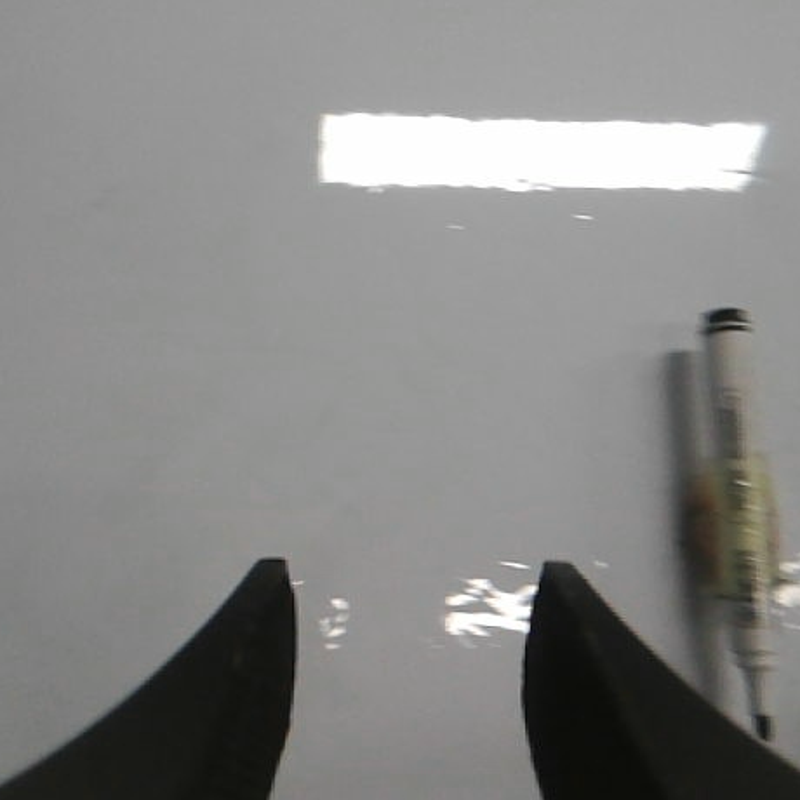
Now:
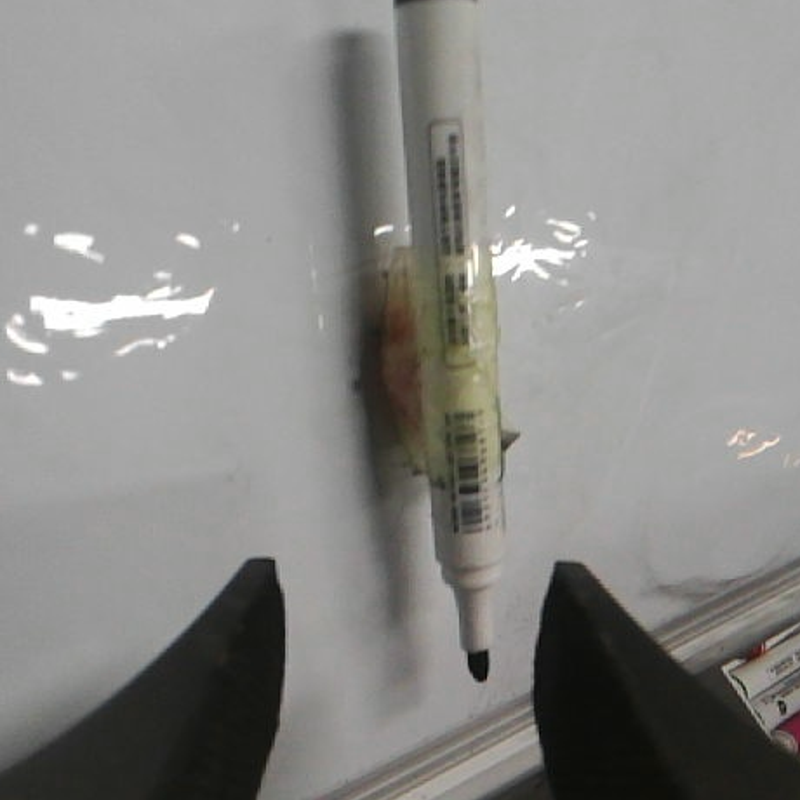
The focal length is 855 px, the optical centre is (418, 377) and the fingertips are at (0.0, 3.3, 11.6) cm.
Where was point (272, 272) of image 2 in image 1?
[627, 471]
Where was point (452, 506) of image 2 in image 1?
[737, 610]
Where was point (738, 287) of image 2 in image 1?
out of view
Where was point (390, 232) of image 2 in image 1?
[701, 454]
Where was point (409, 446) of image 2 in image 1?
[717, 582]
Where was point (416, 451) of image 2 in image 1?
[718, 582]
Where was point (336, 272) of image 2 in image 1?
[667, 475]
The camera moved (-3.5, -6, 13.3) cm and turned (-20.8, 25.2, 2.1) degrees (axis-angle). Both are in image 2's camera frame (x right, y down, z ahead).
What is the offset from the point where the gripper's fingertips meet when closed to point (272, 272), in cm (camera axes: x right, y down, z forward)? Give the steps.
Same point in image 1: (627, 471)
Lens distortion: small
Corrected for the turn = (627, 471) rotated by (20.8, -25.2, -2.1) degrees = (238, 150)
Parallax in y = 150 - 272 = -122 px
Pixels from centre = 150 - 377 = -227 px
Depth = (focal length * move down - pixels from centre * move ahead) / parallax = (855 * (-6) - (-227) * 13.3) / (-122) = (-5130 - (-3019.1)) / (-122) = -2110.9 / (-122) = 17.3 cm
Right of the camera = (x - centre x) * depth / focal length = (272 - 418) * 17.3 / 855 = -3.0 cm
Down from the camera = (y - centre y) * depth / focal length = (272 - 377) * 17.3 / 855 = -2.1 cm
From the fingertips = (right, down, depth) - fingertips = (-3.0, -2.1, 17.3) - (0.0, 3.3, 11.6) = (-3.0, -5.4, 5.7) cm
If I closed now, would that point be between the fingertips? no
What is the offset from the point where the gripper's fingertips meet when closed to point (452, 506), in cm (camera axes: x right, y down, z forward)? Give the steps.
Same point in image 1: (737, 610)
Lens distortion: small
Corrected for the turn = (737, 610) rotated by (20.8, -25.2, -2.1) degrees = (342, 281)
Parallax in y = 281 - 506 = -225 px
Pixels from centre = 281 - 377 = -96 px
Depth = (focal length * move down - pixels from centre * move ahead) / parallax = (855 * (-6) - (-96) * 13.3) / (-225) = (-5130 - (-1276.8)) / (-225) = -3853.2 / (-225) = 17.1 cm
Right of the camera = (x - centre x) * depth / focal length = (452 - 418) * 17.1 / 855 = 0.7 cm
Down from the camera = (y - centre y) * depth / focal length = (506 - 377) * 17.1 / 855 = 2.6 cm
From the fingertips = (right, down, depth) - fingertips = (0.7, 2.6, 17.1) - (0.0, 3.3, 11.6) = (0.7, -0.7, 5.5) cm
If I closed now, would that point be between the fingertips? no
